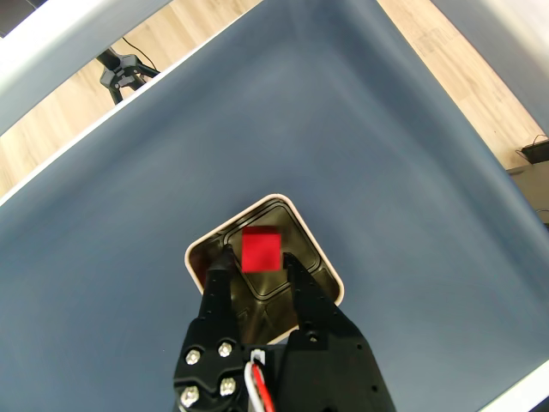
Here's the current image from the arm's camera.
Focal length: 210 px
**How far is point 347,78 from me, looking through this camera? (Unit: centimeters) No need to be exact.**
19 cm.

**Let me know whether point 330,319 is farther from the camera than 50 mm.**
Yep.

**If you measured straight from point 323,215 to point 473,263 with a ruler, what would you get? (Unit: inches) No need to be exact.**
5 in.

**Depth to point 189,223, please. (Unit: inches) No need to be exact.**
8 in.

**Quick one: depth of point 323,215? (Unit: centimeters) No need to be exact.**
19 cm.

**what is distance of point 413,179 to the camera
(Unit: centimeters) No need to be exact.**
18 cm.

